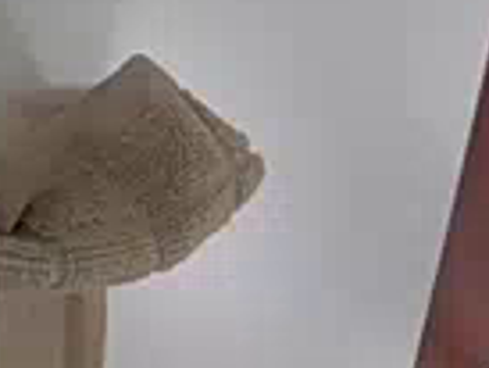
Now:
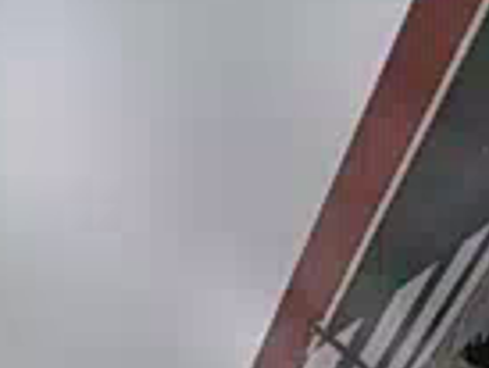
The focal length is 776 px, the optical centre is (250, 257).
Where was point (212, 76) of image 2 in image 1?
[305, 115]
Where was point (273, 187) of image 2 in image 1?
[388, 217]
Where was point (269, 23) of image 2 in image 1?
[351, 58]
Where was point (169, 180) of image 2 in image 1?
[281, 218]
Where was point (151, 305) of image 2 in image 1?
[286, 343]
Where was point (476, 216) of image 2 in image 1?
out of view
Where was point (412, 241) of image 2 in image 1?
out of view
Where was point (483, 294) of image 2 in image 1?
out of view
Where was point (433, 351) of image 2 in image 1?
out of view
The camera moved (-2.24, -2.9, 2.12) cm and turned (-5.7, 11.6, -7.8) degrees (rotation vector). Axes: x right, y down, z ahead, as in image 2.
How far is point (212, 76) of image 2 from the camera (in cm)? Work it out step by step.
Match in image 1: (305, 115)
Lens distortion: small
Without the rotation = (305, 115) rotated by (5.7, -11.6, 7.8) degrees = (172, 31)
Parallax in y = 31 - 76 = -45 px
Pixels from centre = 31 - 257 = -226 px
Depth = (focal length · move down - pixels from centre · move ahead) / parallax = (776 · (-2.9) - (-226) · 2.12) / (-45) = (-2250.4 - (-479.12)) / (-45) = -1771.28 / (-45) = 39.4 cm
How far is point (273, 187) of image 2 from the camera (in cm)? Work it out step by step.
Match in image 1: (388, 217)
Lens distortion: small
Without the rotation = (388, 217) rotated by (5.7, -11.6, 7.8) degrees = (240, 149)
Parallax in y = 149 - 187 = -38 px
Pixels from centre = 149 - 257 = -108 px
Depth = (focal length · move down - pixels from centre · move ahead) / parallax = (776 · (-2.9) - (-108) · 2.12) / (-38) = (-2250.4 - (-228.96)) / (-38) = -2021.44 / (-38) = 53.2 cm
